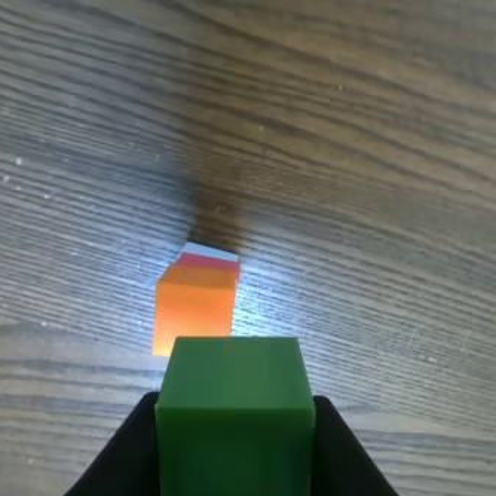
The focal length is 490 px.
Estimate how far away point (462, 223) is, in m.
0.226
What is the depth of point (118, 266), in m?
0.237
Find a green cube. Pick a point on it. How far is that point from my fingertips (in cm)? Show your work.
Where the fingertips would meet: pixel (233, 422), depth ≈ 9.9 cm
Green cube: pixel (236, 403), depth ≈ 8.3 cm
Forward = object depth - fingertip depth = 8.3 - 9.9 = -1.6 cm
Right of the fingertips ≈ 0.0 cm
Down from the fingertips ≈ -0.8 cm
Straight-line distance = √(forward² + right² + down²) = √((-1.6)² + 0.0² + (-0.8)²) = 1.8 cm
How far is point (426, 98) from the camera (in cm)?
21.4
